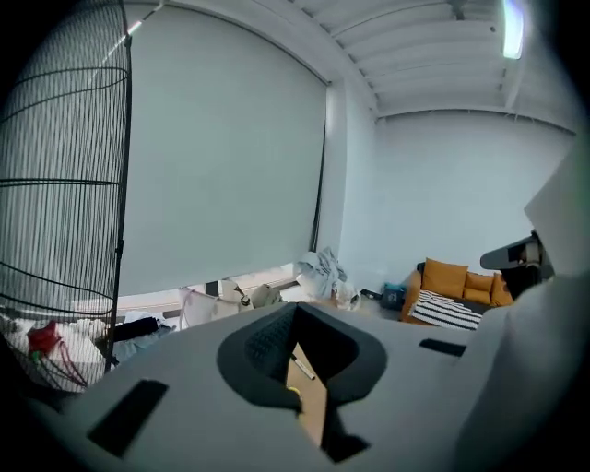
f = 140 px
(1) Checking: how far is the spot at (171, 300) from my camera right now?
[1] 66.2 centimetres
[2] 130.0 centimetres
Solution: [1]
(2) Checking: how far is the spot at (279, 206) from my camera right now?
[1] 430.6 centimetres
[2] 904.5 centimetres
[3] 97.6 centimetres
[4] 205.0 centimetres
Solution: [3]
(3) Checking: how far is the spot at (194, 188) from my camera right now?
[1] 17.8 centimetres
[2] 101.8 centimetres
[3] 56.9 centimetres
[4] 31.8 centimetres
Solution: [3]
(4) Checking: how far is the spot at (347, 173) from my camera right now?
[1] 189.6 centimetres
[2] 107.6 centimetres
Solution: [2]
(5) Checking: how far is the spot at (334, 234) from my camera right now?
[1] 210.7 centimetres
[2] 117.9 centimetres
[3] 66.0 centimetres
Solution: [2]
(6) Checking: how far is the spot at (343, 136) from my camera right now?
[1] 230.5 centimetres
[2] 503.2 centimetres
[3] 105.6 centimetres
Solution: [3]
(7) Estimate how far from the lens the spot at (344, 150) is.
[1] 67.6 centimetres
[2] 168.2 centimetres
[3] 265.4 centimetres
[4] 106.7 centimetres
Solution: [4]
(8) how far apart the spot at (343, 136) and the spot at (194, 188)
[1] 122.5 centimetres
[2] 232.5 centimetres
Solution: [1]
